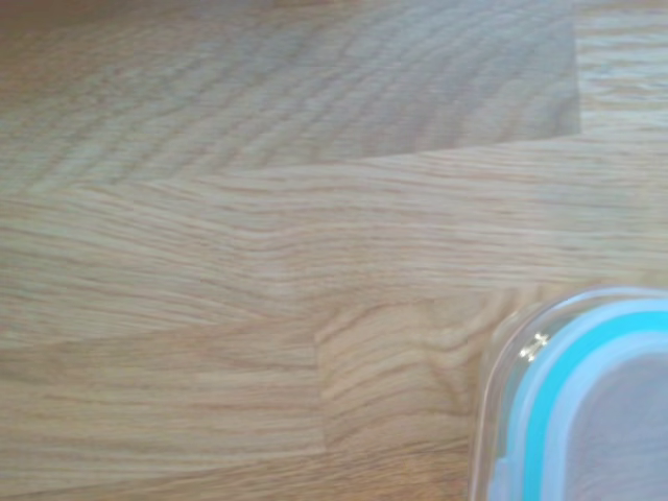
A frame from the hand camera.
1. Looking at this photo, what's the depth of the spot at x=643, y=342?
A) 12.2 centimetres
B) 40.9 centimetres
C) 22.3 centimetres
C
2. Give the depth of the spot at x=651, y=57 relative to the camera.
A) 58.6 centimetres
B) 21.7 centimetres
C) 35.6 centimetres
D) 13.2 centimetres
B
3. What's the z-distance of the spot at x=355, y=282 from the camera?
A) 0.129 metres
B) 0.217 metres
B
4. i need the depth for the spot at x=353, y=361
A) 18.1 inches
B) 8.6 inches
B
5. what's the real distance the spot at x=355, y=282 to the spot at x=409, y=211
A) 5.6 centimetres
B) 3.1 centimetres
B
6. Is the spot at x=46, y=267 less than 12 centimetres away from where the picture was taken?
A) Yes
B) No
B
